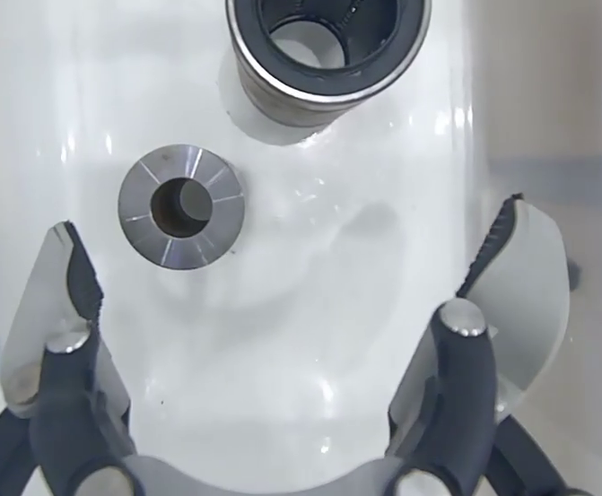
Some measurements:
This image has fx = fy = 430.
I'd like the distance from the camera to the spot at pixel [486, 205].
The spot at pixel [486, 205] sits 0.179 meters from the camera.
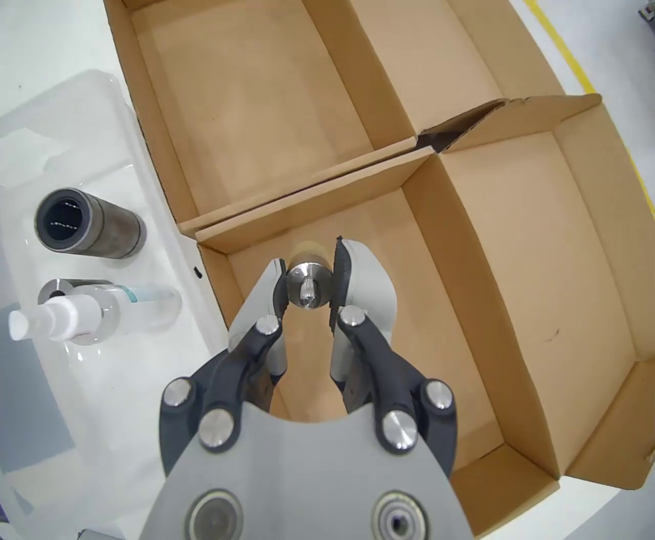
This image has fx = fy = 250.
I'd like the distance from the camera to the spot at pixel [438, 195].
The spot at pixel [438, 195] sits 0.221 meters from the camera.
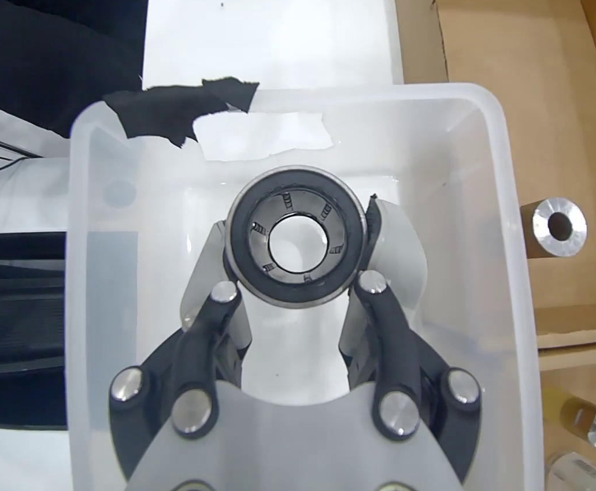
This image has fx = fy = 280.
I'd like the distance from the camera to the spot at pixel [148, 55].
The spot at pixel [148, 55] sits 0.222 meters from the camera.
